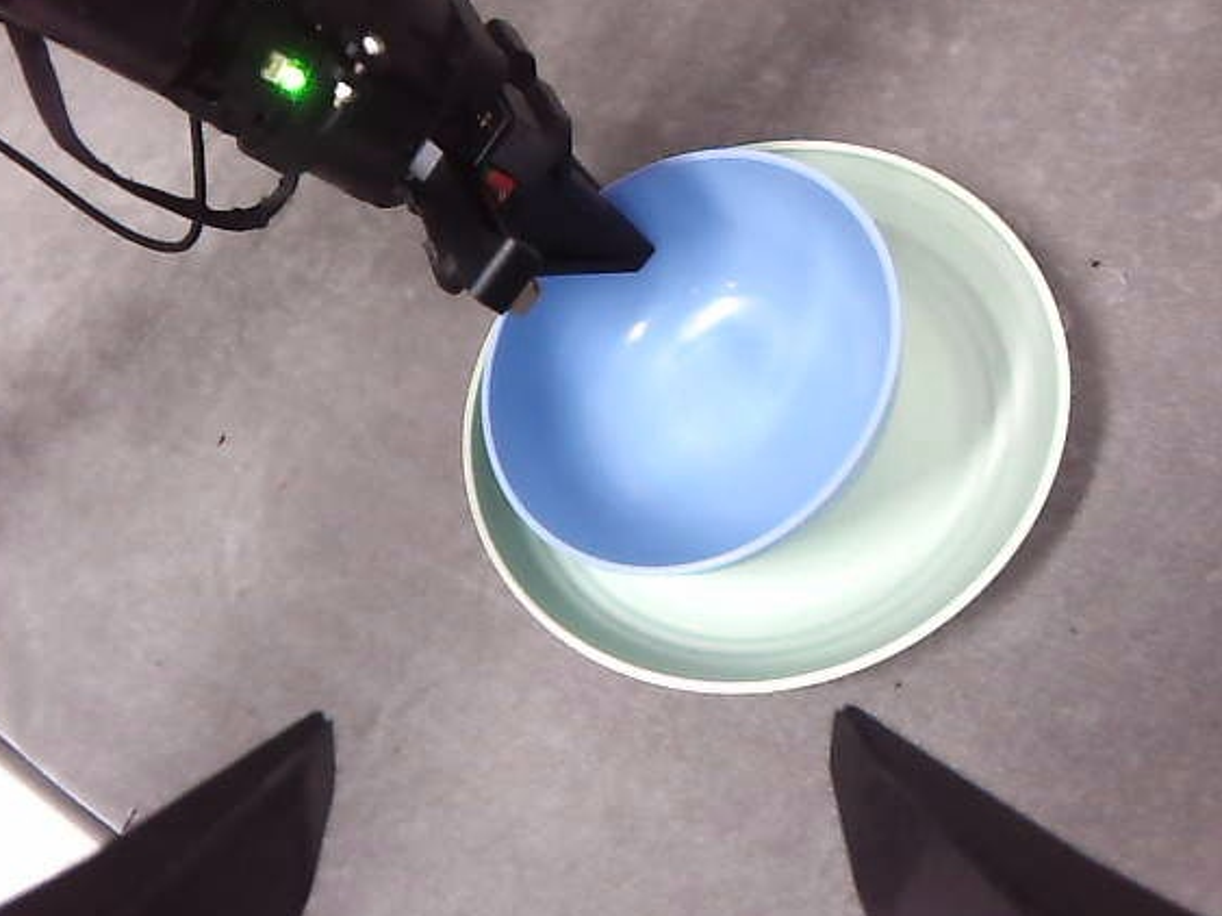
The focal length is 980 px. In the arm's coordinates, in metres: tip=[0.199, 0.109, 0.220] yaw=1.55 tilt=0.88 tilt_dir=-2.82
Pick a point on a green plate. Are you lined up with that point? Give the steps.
Green plate: at (947, 498)
Where the gripper would land if lowered vertically: (829, 878)
Error right in the picture ≈ 0.051 m
Error up in the picture ≈ 0.113 m
Picture right, in the arm's axes = (cos(yaw), sin(yaw)) = (cos(1.55), sin(1.55)) = (0.021, 1.000)
Picture up, in the arm's axes = (-sin(yaw), cos(yaw)) = (-1.000, 0.021)
Move = error right * picture right + error up * picture up = 0.051 * (0.021, 1.000) + 0.113 * (-1.000, 0.021) = (-0.112, 0.053) m
New position = tip + move = (0.199, 0.109) + (-0.112, 0.053) = (0.087, 0.162) m
Length of the move = sqrt((-0.112)^2 + 0.053^2) = 0.124 m
Lined up (within 0.02 m)? 0.124 >= 0.02, so no
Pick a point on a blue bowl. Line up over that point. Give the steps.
Blue bowl: at (678, 411)
Where the gripper would land if lowered vertically: (829, 878)
Error right in the picture ≈ -0.033 m
Error up in the picture ≈ 0.154 m
Picture right, in the arm's axes = (cos(yaw), sin(yaw)) = (cos(1.55), sin(1.55)) = (0.021, 1.000)
Picture up, in the arm's axes = (-sin(yaw), cos(yaw)) = (-1.000, 0.021)
Move = error right * picture right + error up * picture up = -0.033 * (0.021, 1.000) + 0.154 * (-1.000, 0.021) = (-0.155, -0.030) m
New position = tip + move = (0.199, 0.109) + (-0.155, -0.030) = (0.044, 0.079) m
Length of the move = sqrt((-0.155)^2 + (-0.030)^2) = 0.158 m
Already lined up (within 0.02 m)? 0.158 >= 0.02, so no
